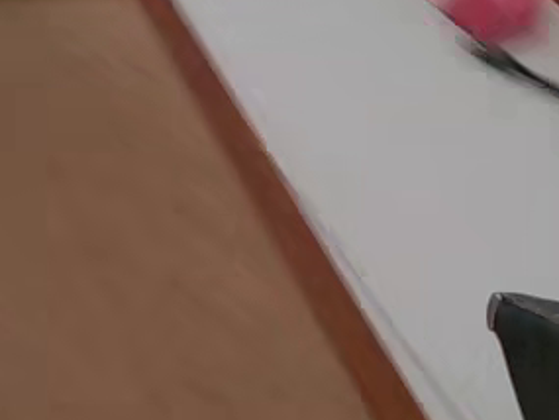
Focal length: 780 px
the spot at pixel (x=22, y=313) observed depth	245 mm
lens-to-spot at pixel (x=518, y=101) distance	446 mm
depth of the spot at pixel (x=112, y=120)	318 mm
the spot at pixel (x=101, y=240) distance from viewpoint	275 mm
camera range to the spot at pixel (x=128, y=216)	287 mm
